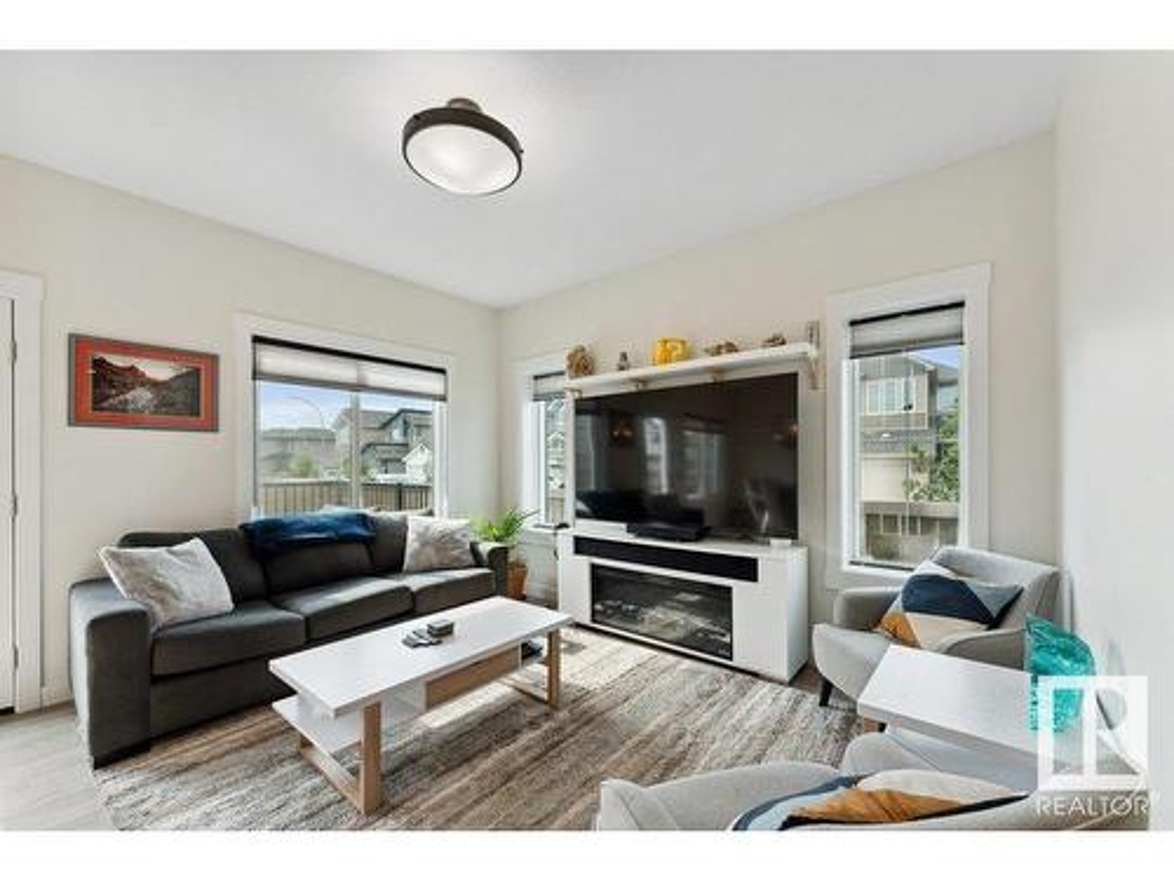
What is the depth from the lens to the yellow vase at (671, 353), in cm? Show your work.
Edges: (652, 352), (690, 352)
Real size parallel to the image plane ≈ 25.6 cm
Size in pixels = 690 - 652 = 38 px
Focal length ≈ 490 px
Distance = focal length * real size / size in pixels = 490 * 25.6 / 38 = 330.1 cm
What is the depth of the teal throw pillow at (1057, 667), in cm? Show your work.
Edges: (1059, 625), (1059, 732)
Real size parallel to the image plane ≈ 27.7 cm
Size in pixels = 732 - 625 = 107 px
Distance = focal length * real size / size in pixels = 490 * 27.7 / 107 = 126.9 cm
